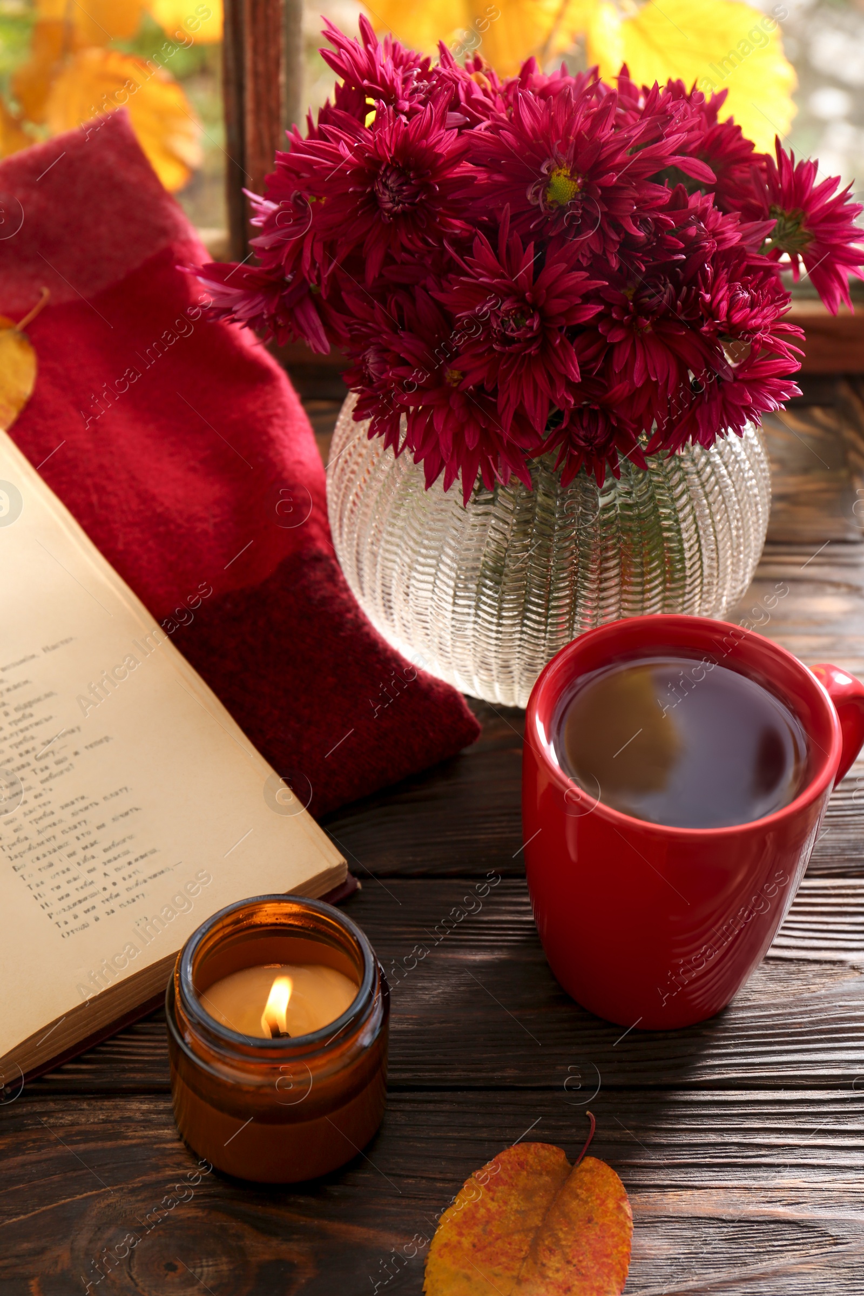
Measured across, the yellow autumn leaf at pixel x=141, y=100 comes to 7.9 centimeters.
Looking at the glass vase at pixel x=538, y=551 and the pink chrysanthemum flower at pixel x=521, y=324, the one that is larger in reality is the glass vase.
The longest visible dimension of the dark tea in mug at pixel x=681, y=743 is 7.8 centimeters.
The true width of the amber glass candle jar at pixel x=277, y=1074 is 6.3 centimeters.
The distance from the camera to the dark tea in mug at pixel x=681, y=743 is 53.0 centimeters.
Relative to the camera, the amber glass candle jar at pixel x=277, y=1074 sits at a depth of 48.2 centimeters.
